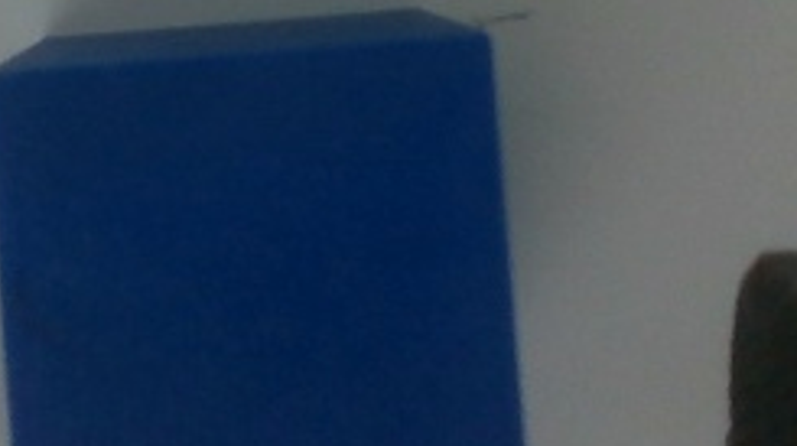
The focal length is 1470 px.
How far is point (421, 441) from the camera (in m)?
0.135
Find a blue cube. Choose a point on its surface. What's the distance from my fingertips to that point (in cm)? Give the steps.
Where the fingertips would meet: pixel (342, 371), depth ≈ 11.9 cm
Blue cube: pixel (248, 177), depth ≈ 13.6 cm
Forward = object depth - fingertip depth = 13.6 - 11.9 = 1.7 cm
Right of the fingertips ≈ -0.8 cm
Down from the fingertips ≈ -1.4 cm
Distance = √(forward² + right² + down²) = √(1.7² + (-0.8)² + (-1.4)²) = 2.3 cm
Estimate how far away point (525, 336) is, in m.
0.188
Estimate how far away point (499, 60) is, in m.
0.186
